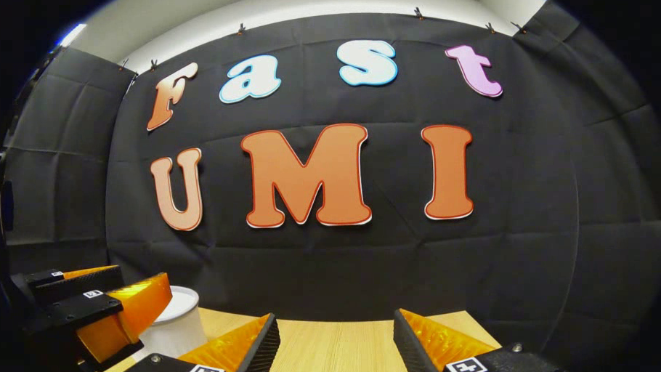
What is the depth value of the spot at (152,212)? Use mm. 653
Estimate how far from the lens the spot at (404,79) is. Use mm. 597
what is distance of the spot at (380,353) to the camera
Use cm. 40.4
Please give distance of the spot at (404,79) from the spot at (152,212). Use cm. 96.6
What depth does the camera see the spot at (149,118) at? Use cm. 69.1
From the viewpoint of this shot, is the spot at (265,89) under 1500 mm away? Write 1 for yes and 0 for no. 1
